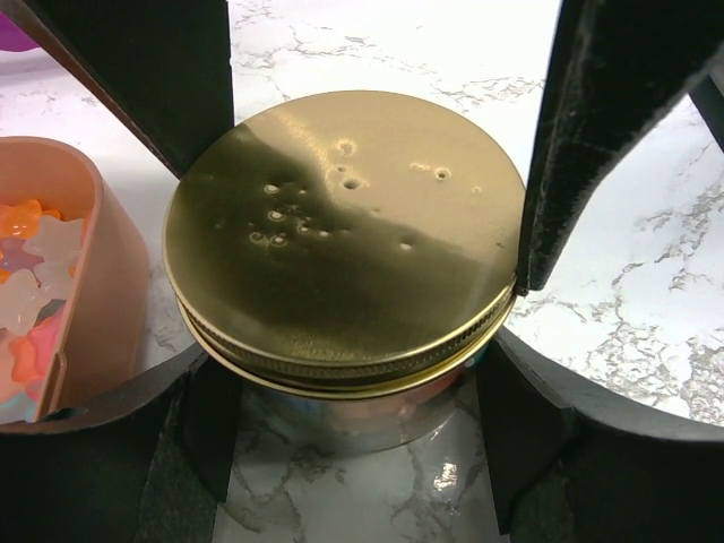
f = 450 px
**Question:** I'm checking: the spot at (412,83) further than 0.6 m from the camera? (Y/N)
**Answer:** N.

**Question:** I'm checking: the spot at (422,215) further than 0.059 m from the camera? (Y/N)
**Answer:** Y.

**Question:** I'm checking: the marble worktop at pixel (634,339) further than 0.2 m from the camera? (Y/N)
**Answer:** N.

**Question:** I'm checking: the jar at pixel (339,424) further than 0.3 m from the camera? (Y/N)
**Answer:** N.

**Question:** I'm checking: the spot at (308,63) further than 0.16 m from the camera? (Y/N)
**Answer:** Y.

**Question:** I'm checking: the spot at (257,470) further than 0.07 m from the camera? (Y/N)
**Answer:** Y.

